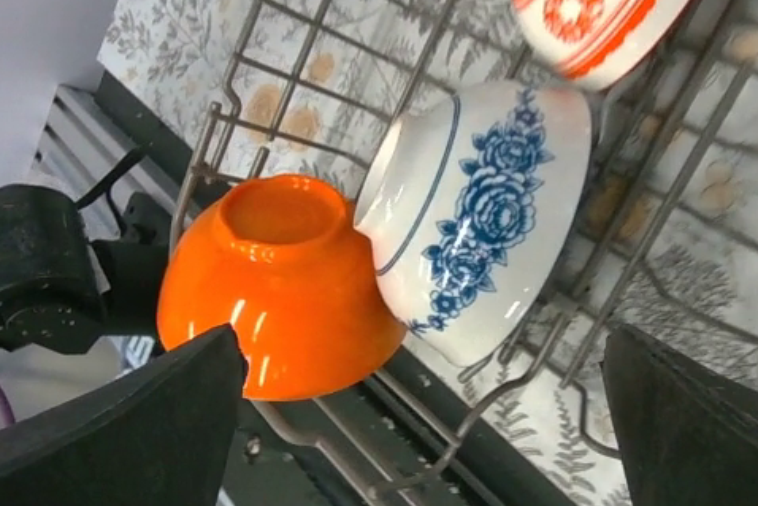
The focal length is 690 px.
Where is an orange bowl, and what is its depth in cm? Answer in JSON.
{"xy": [271, 273], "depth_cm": 27.3}
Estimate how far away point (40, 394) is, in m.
0.614
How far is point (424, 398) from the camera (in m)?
0.353
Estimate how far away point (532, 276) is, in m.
0.223
